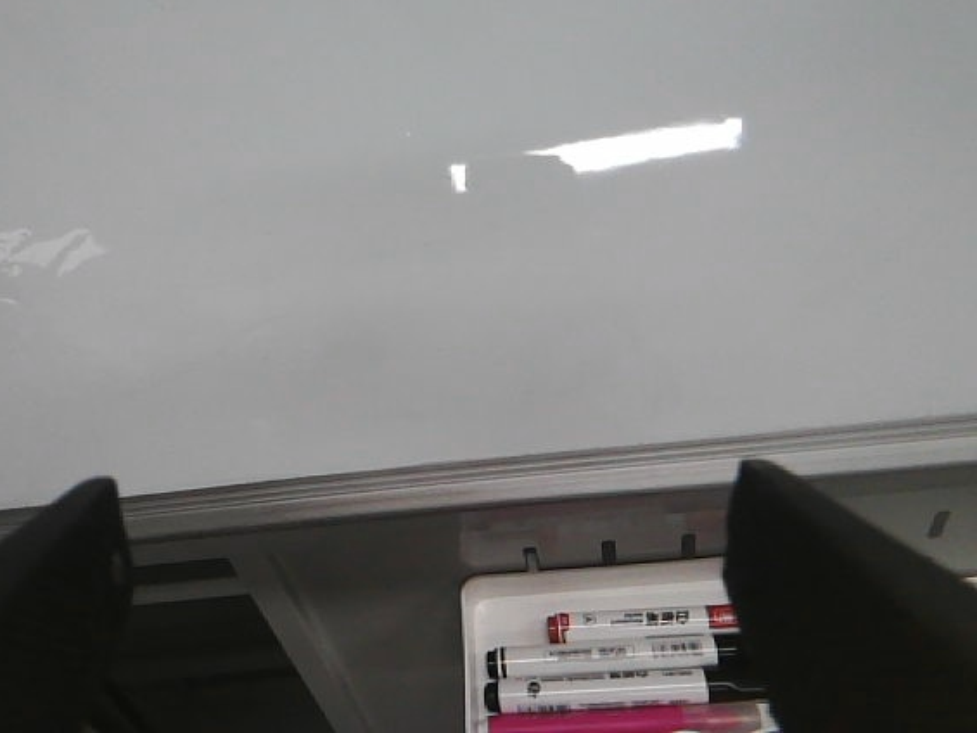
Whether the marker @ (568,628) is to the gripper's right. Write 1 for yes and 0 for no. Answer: 1
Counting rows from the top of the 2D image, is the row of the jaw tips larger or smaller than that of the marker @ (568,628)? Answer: Smaller.
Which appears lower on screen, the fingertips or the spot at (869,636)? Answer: The spot at (869,636).
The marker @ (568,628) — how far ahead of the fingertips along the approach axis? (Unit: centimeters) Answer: 24.7 cm.
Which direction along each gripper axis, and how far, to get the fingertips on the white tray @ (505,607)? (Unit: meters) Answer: 0.042 m to the right, then 0.234 m down, then 0.259 m forward.
